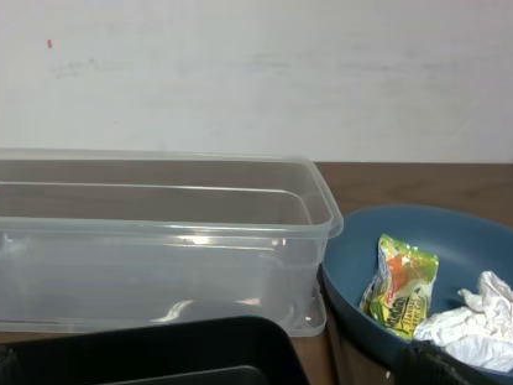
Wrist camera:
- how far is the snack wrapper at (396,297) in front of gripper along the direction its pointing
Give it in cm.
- 19.5 centimeters
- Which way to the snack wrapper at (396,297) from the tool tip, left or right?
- Right
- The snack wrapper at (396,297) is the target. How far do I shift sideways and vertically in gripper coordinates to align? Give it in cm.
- 15.5 centimeters right / 12.5 centimeters down
